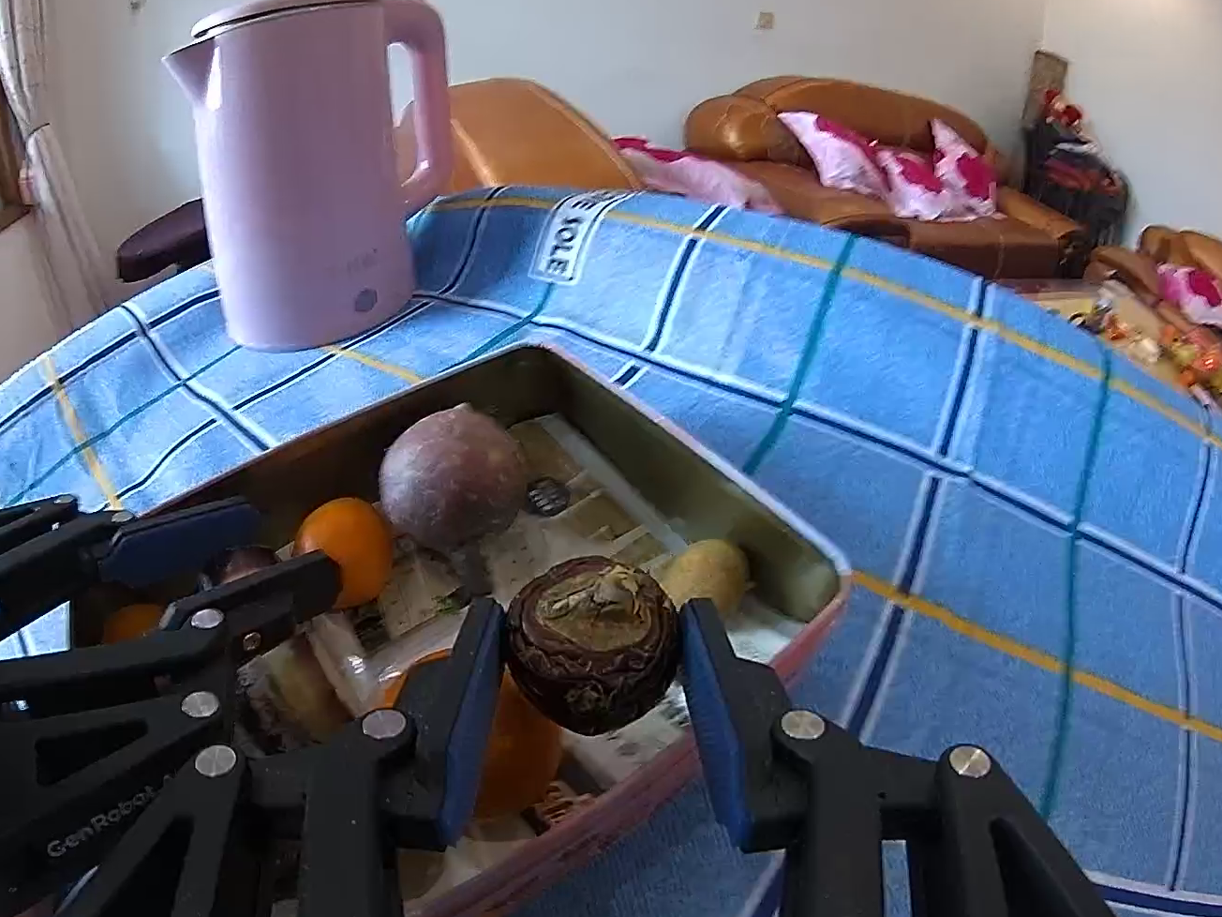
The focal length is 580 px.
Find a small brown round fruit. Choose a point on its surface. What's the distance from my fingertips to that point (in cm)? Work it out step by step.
Where the fingertips would meet: at (591, 623), depth ≈ 12.9 cm
Small brown round fruit: at (592, 629), depth ≈ 10.9 cm
Forward = object depth − fingertip depth = 10.9 − 12.9 = -2.0 cm
Right of the fingertips ≈ 0.0 cm
Down from the fingertips ≈ -0.4 cm
Distance = √(forward² + right² + down²) = √((-2.0)² + 0.0² + (-0.4)²) = 2.0 cm
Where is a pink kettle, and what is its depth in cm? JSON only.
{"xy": [286, 79], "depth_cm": 22.2}
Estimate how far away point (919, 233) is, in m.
1.711
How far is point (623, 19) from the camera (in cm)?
175.2
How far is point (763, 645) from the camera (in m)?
0.166
